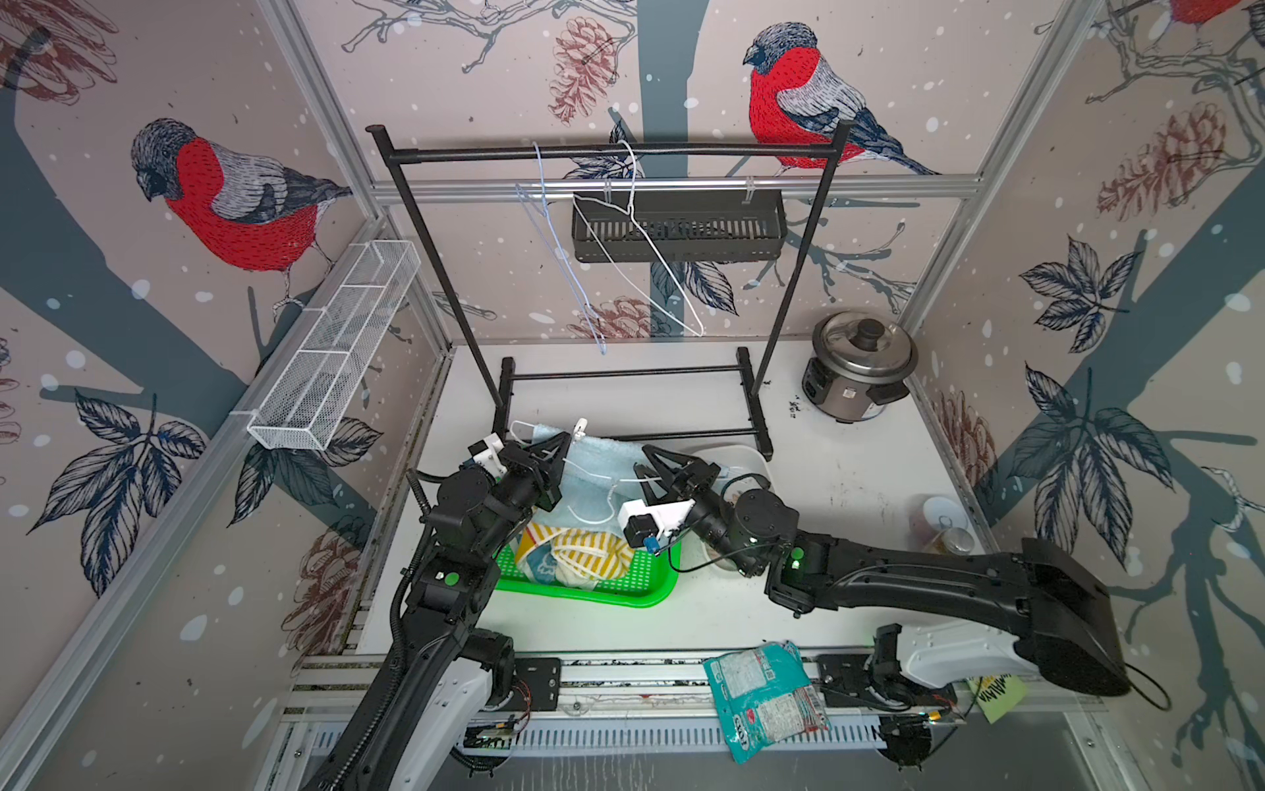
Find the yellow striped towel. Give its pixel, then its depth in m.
(592, 556), 0.819 m
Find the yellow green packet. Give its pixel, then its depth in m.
(997, 695), 0.730 m
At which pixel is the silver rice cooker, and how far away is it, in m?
(862, 360), 0.945 m
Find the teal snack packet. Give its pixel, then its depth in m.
(765, 697), 0.707 m
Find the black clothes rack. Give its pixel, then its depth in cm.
(607, 138), 91.2 cm
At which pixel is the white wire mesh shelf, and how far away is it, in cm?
(302, 406), 71.7 cm
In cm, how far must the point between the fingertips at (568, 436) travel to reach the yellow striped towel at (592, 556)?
23.6
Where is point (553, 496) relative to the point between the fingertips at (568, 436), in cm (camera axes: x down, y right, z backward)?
7.9, -1.2, 5.5
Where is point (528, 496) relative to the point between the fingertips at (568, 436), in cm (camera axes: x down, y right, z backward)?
7.0, -4.0, 9.0
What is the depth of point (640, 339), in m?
1.28
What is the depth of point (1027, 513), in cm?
85.0
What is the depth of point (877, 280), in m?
1.16
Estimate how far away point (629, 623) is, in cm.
80.9
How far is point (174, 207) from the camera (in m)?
0.59
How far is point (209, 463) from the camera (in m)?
0.59
